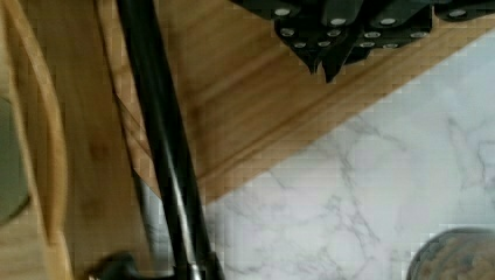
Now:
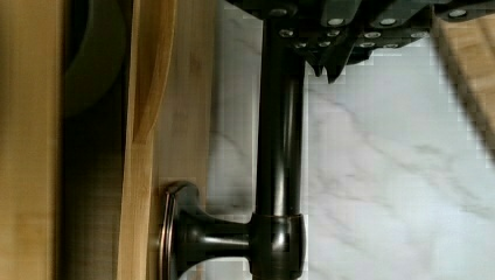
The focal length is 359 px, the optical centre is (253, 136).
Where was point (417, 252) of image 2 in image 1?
out of view
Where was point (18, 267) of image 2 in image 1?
out of view
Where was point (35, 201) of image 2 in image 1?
out of view
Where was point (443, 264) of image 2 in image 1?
out of view
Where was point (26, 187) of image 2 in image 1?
out of view
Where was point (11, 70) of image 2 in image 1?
out of view
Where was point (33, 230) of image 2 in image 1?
out of view
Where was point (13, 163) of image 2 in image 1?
out of view
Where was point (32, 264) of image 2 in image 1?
out of view
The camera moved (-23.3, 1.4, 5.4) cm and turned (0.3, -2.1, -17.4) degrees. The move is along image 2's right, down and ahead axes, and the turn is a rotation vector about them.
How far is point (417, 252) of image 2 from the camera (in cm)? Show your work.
Match in image 1: out of view, so can't triangulate
Estimated depth ≈ 24.2 cm
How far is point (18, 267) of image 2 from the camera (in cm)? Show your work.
Match in image 1: out of view, so can't triangulate
Estimated depth ≈ 13.7 cm
